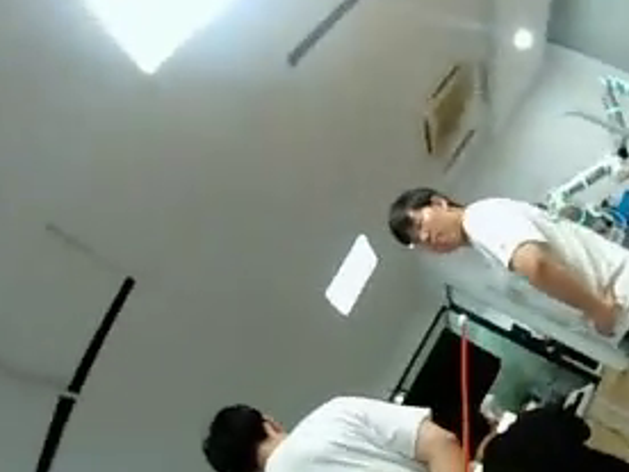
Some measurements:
The 3D distance between the surface at column 160, row 210 and the surface at column 226, row 347 comes to one hundred fourteen centimetres.
The depth of the surface at column 340, row 112 is two hundred eighty-eight centimetres.
The scene depth at the surface at column 317, row 163 is two hundred ninety-two centimetres.
The estimated depth of the surface at column 431, row 279 from the camera is five hundred twenty-four centimetres.
The distance from the camera to the surface at column 349, row 21 comes out to two hundred fifty-two centimetres.
The segment joining the surface at column 349, row 21 and the surface at column 317, row 163 has a length of eighty-six centimetres.
